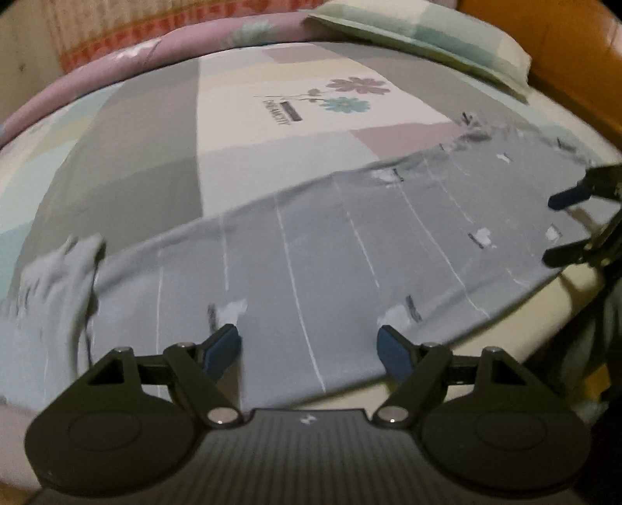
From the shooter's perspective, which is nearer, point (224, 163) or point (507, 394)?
point (507, 394)

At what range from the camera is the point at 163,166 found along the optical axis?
10.70 inches

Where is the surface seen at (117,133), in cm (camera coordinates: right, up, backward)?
(-30.0, 20.3, -34.9)

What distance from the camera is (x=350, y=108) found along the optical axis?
360 millimetres

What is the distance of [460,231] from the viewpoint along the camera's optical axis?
20.5 cm

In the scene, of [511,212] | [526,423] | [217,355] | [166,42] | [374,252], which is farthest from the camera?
[166,42]

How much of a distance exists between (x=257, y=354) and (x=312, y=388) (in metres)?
0.035

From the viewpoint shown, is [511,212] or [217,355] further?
[511,212]

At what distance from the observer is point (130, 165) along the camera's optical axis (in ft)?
0.920

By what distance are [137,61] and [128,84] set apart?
13.9cm

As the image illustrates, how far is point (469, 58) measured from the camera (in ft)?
1.750

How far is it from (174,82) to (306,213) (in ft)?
1.765

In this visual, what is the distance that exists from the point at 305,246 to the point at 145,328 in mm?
117

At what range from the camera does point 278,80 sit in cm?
44.6

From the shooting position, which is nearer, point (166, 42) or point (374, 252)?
point (374, 252)

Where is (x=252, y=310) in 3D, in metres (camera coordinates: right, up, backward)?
(-0.033, -0.028, -0.166)

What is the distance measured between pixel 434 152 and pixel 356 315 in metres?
0.209

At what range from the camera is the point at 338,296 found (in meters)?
0.173

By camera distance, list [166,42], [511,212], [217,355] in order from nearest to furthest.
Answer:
[217,355]
[511,212]
[166,42]

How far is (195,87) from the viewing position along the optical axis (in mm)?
448

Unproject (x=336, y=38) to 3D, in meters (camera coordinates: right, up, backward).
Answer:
(0.092, 0.747, -0.747)

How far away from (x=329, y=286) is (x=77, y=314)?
0.180 meters

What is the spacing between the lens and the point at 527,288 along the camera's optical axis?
0.562ft
